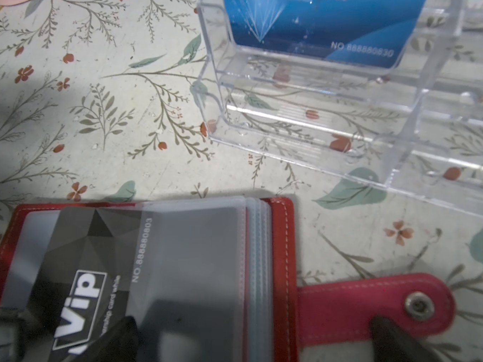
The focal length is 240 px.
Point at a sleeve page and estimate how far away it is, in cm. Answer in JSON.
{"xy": [200, 267], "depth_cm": 10.1}
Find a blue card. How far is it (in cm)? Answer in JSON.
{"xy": [326, 23], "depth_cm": 10.3}
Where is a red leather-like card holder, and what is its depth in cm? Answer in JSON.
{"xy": [283, 281], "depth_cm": 10.3}
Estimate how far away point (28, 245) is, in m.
0.120
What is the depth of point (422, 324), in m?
0.094
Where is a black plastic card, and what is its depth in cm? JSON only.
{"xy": [87, 252], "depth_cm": 10.7}
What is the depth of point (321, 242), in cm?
11.2
